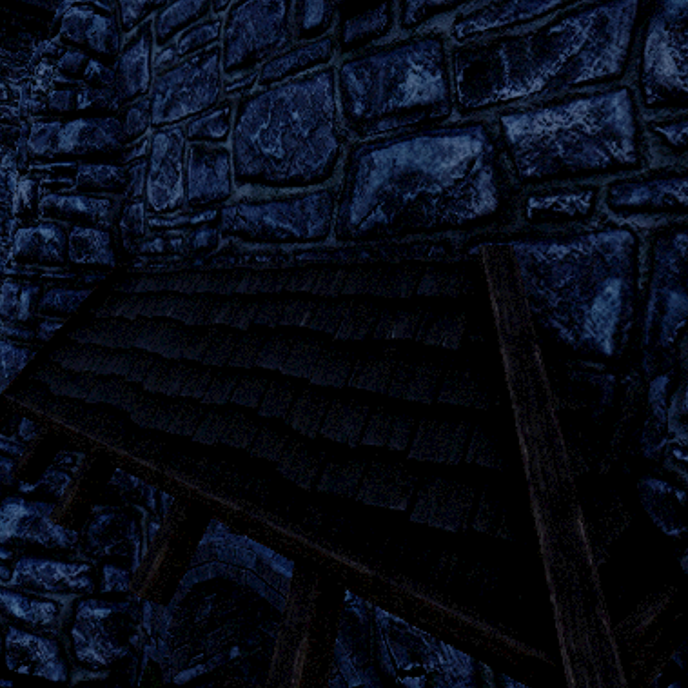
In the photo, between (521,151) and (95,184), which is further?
(95,184)

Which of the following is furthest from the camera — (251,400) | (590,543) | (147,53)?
(147,53)

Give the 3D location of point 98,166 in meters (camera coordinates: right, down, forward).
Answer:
(-2.65, -1.96, 6.11)

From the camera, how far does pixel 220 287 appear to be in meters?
4.26

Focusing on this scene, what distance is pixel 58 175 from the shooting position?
6.35 metres

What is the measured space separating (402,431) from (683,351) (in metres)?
1.18

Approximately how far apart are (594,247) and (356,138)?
170cm

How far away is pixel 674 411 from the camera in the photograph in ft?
7.55

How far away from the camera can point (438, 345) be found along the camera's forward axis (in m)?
2.69

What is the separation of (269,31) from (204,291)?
6.67 ft

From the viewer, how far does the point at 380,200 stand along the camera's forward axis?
347 centimetres

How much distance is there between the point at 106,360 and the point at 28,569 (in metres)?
2.81

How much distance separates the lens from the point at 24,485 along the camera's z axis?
6.31 meters

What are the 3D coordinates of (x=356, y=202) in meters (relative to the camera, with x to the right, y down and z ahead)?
(0.08, -0.92, 3.62)

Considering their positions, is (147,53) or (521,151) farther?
(147,53)

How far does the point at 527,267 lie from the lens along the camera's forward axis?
111 inches

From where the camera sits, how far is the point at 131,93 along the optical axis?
5878 millimetres

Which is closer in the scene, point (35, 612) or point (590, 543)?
point (590, 543)

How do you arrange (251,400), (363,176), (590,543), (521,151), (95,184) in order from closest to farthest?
(590,543)
(521,151)
(251,400)
(363,176)
(95,184)

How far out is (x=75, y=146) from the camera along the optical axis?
618cm

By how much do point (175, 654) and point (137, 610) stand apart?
2.42 feet

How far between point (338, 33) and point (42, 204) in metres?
4.30

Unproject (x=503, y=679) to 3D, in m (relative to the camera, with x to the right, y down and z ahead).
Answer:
(0.79, 1.64, 3.11)
